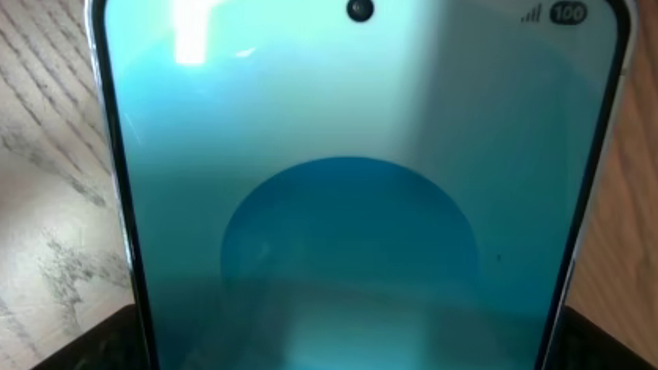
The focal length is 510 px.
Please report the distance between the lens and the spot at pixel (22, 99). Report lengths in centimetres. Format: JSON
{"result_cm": 20.1}
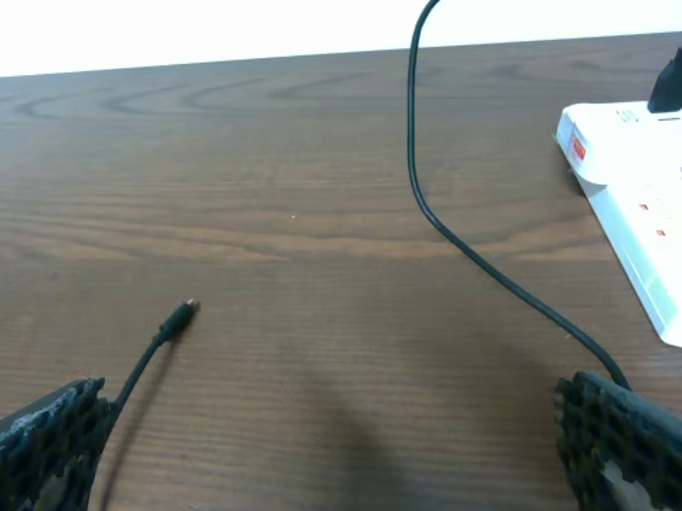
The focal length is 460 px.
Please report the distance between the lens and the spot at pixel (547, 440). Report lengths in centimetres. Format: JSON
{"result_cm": 19.9}
